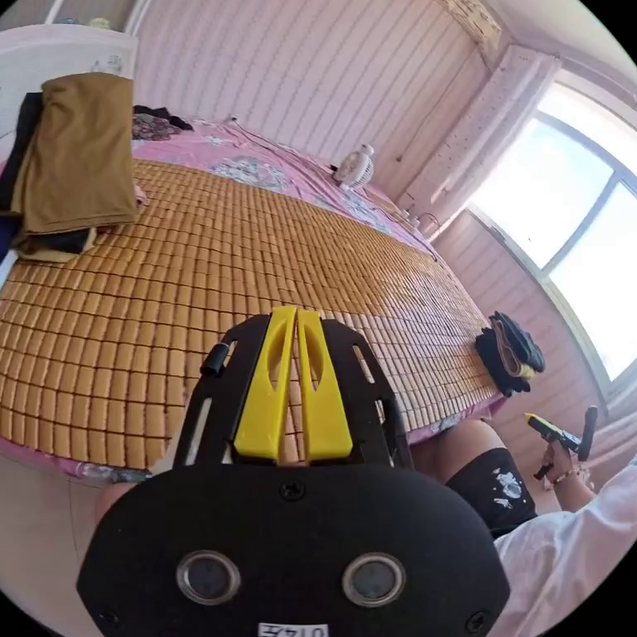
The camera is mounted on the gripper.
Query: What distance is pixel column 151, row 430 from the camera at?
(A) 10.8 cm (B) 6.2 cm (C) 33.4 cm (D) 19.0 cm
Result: (D) 19.0 cm
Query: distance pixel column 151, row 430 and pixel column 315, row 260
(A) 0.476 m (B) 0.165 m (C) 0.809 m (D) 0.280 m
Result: (A) 0.476 m
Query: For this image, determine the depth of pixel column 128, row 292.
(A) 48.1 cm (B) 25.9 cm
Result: (B) 25.9 cm
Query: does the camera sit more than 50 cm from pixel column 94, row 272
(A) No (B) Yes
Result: (A) No
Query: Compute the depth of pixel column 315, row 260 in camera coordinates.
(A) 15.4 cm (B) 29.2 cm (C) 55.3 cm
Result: (C) 55.3 cm
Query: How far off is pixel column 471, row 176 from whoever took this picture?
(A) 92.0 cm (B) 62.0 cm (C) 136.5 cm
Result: (C) 136.5 cm
